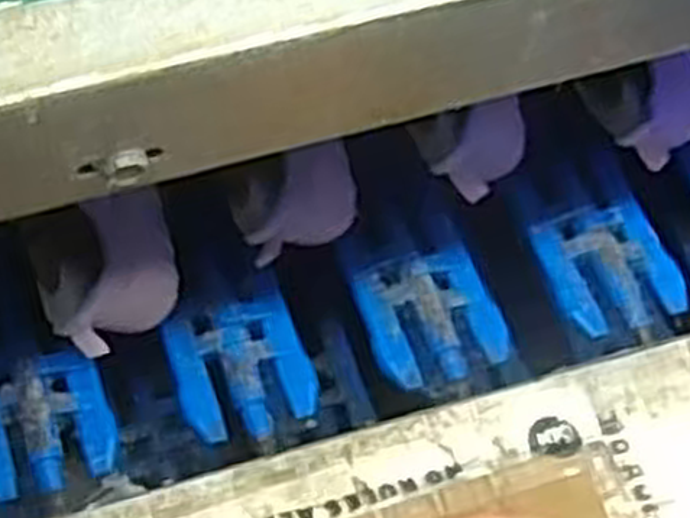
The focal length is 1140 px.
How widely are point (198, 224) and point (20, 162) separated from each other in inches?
15.19

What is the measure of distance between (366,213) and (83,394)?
0.784 feet

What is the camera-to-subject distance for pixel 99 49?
383 mm

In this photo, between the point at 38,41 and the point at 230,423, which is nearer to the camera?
the point at 38,41

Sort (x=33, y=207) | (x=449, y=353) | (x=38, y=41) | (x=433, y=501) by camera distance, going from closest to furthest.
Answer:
(x=38, y=41), (x=33, y=207), (x=433, y=501), (x=449, y=353)

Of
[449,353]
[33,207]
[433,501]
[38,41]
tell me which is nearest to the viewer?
[38,41]

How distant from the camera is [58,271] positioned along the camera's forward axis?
2.361 feet

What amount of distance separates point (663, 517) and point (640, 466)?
0.033m

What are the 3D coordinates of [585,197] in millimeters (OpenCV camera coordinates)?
(177, -46, 861)

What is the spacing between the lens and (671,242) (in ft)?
3.526

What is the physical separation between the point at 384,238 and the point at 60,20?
0.464 metres

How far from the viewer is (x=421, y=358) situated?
791 mm

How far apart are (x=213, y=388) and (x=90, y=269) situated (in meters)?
0.117

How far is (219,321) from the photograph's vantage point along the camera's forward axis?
2.569ft

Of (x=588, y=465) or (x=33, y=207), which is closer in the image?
(x=33, y=207)

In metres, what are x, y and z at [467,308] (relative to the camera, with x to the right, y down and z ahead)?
(0.086, 0.035, 0.817)

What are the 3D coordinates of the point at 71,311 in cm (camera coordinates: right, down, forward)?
(-17.6, 3.4, 71.9)

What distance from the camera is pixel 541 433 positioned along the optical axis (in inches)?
28.99

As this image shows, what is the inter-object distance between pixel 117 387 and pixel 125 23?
0.604 metres

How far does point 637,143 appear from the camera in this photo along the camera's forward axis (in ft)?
2.747

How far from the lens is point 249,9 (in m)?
0.396

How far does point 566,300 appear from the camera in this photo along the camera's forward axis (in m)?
0.823
